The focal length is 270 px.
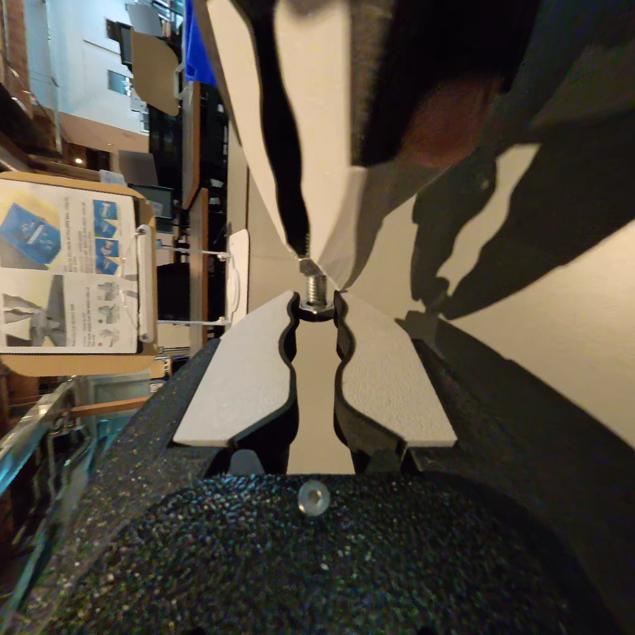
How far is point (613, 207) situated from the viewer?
0.091m

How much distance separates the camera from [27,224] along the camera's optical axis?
1.423 ft

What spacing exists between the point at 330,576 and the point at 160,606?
2.5 cm

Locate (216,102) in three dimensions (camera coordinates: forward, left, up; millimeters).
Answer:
(1543, 585, 1248)

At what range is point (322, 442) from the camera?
0.846 feet

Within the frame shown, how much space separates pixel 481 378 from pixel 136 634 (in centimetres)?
14.0

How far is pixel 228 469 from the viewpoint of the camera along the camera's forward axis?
63 millimetres

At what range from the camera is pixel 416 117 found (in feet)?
0.217

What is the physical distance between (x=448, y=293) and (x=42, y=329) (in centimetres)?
63.1

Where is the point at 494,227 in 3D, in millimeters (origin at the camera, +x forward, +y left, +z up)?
(123, -82, 42)

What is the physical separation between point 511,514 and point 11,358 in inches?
27.29

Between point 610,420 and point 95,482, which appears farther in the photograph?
point 610,420

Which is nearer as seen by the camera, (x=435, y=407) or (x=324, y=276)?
(x=435, y=407)

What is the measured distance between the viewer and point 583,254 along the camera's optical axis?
97 millimetres

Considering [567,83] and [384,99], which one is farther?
[567,83]

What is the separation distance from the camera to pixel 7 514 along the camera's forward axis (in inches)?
163.01

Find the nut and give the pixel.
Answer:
(308,266)

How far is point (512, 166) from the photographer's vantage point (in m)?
0.117

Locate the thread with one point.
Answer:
(317, 288)

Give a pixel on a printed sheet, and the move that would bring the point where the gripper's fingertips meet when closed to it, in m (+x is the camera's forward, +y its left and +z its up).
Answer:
(68, 268), offset (0.313, 0.426, 0.075)
